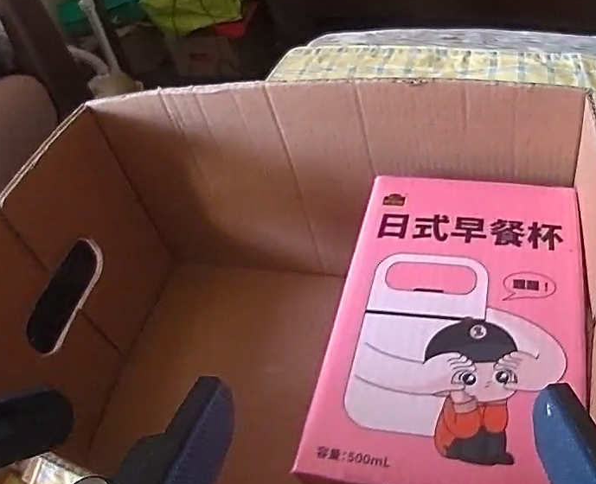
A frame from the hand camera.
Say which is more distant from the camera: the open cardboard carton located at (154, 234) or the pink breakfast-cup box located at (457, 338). the open cardboard carton
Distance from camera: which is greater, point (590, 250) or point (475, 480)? point (590, 250)
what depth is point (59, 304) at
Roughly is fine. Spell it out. thirty-one centimetres
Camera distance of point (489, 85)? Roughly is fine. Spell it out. twenty-two centimetres
